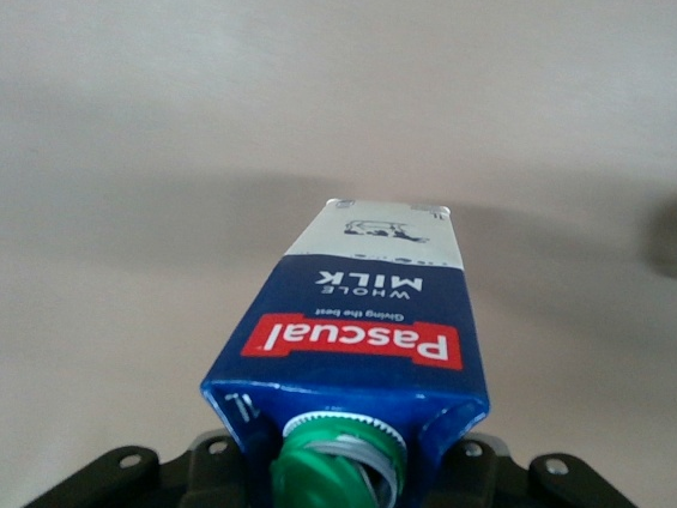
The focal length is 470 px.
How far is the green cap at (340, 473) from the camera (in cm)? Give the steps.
Actual size ≈ 3.1 cm
Opposite edges: (272, 473), (403, 473)
Apparent size = 403 − 272 = 131 px
Depth = focal length × actual size ÷ apparent size = 470 × 3.1 ÷ 131 = 11.1 cm
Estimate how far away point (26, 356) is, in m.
0.506
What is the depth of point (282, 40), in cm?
40.2
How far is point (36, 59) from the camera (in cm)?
41.3
